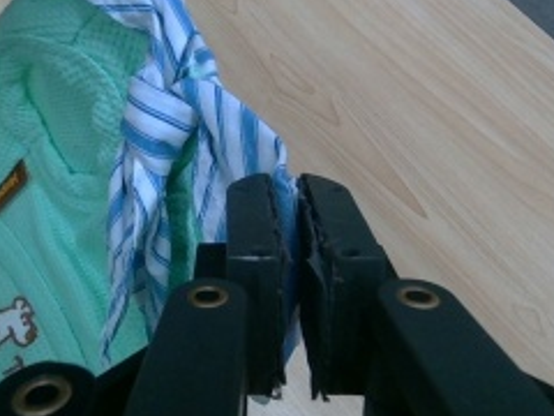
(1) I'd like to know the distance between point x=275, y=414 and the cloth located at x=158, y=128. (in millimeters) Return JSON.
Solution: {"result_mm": 165}
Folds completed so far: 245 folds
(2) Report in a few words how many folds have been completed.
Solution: 245 folds
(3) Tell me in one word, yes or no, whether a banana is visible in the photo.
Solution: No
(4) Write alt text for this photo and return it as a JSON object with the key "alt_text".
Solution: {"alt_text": "Black gripper jaws over a wood-grain surface, beside a blue-and-white striped knotted cloth and a mint green textured fabric item."}
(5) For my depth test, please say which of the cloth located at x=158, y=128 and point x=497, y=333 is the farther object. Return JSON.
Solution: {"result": "point x=497, y=333"}
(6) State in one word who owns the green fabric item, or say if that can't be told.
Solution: Unknown
